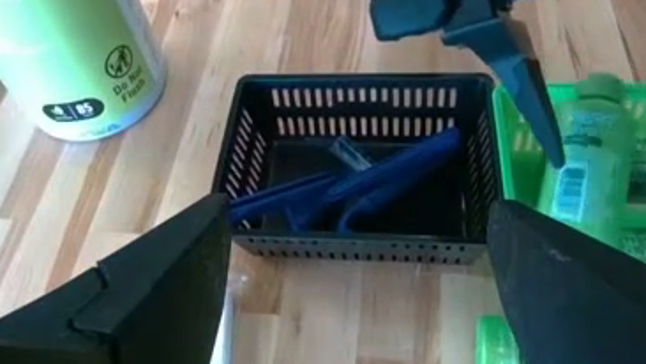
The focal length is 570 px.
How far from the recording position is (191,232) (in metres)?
0.089

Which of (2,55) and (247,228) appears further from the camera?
(2,55)

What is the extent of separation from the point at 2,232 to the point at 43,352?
38.8 centimetres

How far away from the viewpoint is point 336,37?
1.487 feet

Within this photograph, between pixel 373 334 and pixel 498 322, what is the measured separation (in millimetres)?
68

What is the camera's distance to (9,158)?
41.8 cm

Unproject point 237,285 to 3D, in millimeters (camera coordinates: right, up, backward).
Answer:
(-51, -61, -345)

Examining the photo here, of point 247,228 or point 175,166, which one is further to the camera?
point 175,166

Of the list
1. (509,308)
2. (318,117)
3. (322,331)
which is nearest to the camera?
(509,308)

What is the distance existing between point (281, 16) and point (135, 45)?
0.137m

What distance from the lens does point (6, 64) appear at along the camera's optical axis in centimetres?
35.2

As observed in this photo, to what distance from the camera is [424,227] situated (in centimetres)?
34.9

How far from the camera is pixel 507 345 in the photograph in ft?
0.942

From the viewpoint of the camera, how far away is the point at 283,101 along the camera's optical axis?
372 millimetres

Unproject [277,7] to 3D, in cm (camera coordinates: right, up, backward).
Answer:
(-3.9, 15.0, -48.2)

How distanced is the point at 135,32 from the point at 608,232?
31.3 cm

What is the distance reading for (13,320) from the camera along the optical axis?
0.063 m
